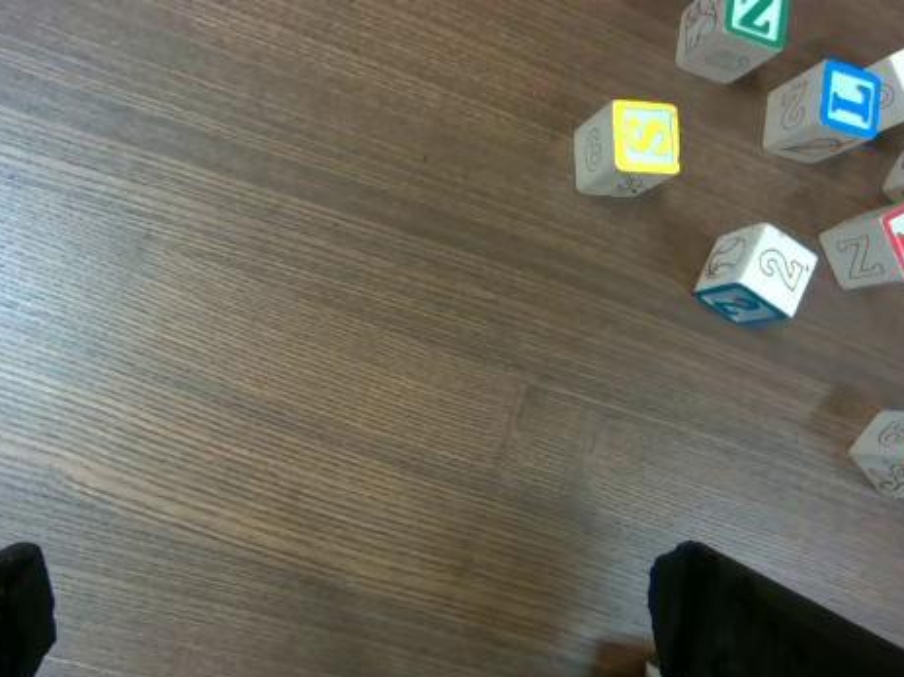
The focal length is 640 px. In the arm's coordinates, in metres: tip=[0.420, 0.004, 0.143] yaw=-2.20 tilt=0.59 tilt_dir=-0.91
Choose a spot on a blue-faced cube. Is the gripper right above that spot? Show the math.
Blue-faced cube: pixel (758, 270)
Spot straight below the gripper: (289, 480)
Offset right in the image ≈ 0.188 m
Offset up in the image ≈ 0.086 m
Image right, in the arm's axes = (cos(yaw), sin(yaw)) = (cos(-2.20), sin(-2.20)) = (-0.589, -0.808)
Image up, in the arm's axes = (-sin(yaw), cos(yaw)) = (0.808, -0.589)
Move = offset right × image right + offset up × image up = 0.188 × (-0.589, -0.808) + 0.086 × (0.808, -0.589) = (-0.041, -0.203) m
New position = tip + move = (0.420, 0.004) + (-0.041, -0.203) = (0.379, -0.199) m
Distance to move = √((-0.041)² + (-0.203)²) = 0.207 m
Lined up (within 0.02 m)? 0.207 ≥ 0.02, so no
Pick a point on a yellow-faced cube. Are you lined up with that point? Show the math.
Yellow-faced cube: pixel (627, 133)
Spot straight below the gripper: (289, 480)
Offset right in the image ≈ 0.129 m
Offset up in the image ≈ 0.139 m
Image right, in the arm's axes = (cos(yaw), sin(yaw)) = (cos(-2.20), sin(-2.20)) = (-0.589, -0.808)
Image up, in the arm's axes = (-sin(yaw), cos(yaw)) = (0.808, -0.589)
Move = offset right × image right + offset up × image up = 0.129 × (-0.589, -0.808) + 0.139 × (0.808, -0.589) = (0.036, -0.186) m
New position = tip + move = (0.420, 0.004) + (0.036, -0.186) = (0.456, -0.182) m
Distance to move = √(0.036² + (-0.186)²) = 0.189 m
Lined up (within 0.02 m)? 0.189 ≥ 0.02, so no
